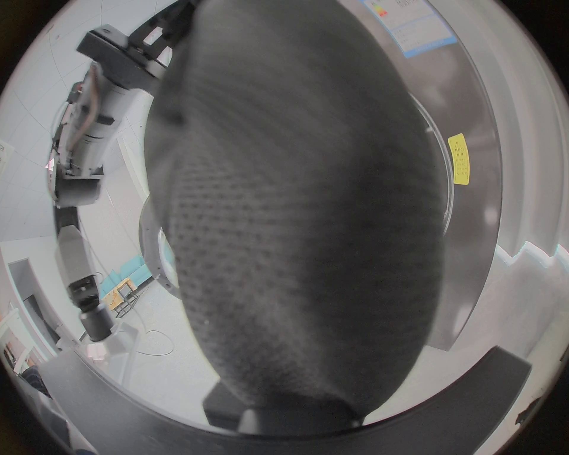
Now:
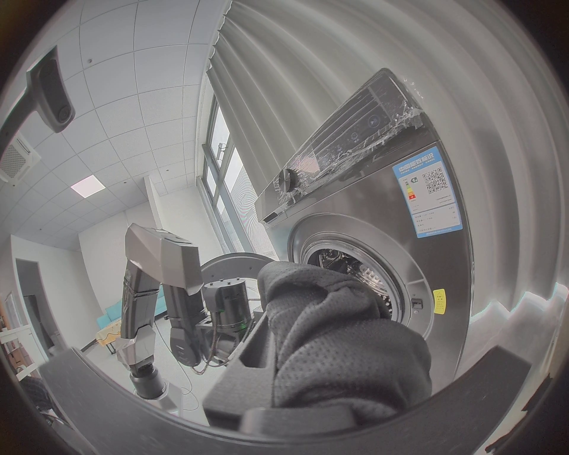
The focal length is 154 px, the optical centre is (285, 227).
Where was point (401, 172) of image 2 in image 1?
out of view
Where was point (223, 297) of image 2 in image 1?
moved
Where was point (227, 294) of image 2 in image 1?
moved
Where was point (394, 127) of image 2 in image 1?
out of view
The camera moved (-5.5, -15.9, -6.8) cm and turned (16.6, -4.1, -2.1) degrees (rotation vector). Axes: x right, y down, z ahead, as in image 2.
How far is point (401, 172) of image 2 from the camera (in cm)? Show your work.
Match in image 1: out of view, so can't triangulate
Depth by eye ≈ 17.1 cm
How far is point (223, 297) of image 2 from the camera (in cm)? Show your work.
Match in image 1: it moved, so can't triangulate
Depth by eye ≈ 18.2 cm
